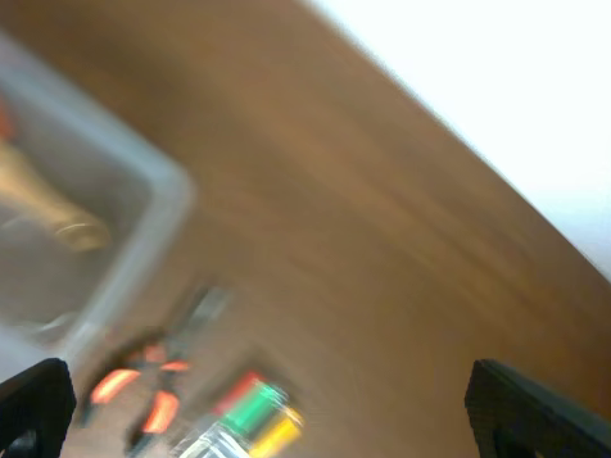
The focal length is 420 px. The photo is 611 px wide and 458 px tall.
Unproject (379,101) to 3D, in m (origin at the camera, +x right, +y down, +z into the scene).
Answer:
(0.080, -0.140, 0.468)

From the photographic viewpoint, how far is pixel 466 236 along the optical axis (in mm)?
502

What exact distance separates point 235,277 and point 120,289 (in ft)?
0.350

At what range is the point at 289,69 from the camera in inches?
16.97

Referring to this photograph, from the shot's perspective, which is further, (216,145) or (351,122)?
(351,122)

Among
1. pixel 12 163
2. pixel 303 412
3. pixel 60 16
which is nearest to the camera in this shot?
pixel 12 163

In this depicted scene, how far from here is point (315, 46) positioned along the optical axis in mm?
444

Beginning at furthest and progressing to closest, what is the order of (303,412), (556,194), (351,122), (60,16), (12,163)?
1. (556,194)
2. (351,122)
3. (303,412)
4. (60,16)
5. (12,163)

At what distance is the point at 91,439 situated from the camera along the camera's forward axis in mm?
347

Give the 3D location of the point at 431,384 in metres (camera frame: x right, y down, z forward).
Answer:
(0.139, 0.172, 0.476)

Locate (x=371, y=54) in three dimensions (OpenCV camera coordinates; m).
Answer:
(0.072, -0.192, 0.464)

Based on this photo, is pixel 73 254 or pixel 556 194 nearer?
pixel 73 254

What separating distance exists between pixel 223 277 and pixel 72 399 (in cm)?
30.7

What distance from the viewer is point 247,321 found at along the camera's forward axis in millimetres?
402

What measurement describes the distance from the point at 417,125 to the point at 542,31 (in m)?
0.152

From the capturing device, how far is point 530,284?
533 millimetres

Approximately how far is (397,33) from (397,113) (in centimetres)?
8.6

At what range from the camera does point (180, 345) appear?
0.378 metres

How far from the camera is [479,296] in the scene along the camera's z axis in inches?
19.87

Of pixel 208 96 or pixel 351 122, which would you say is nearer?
pixel 208 96

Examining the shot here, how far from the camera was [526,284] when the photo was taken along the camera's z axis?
1.742ft

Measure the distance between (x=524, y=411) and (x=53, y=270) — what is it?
0.367 meters

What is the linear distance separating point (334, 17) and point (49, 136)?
0.312 m
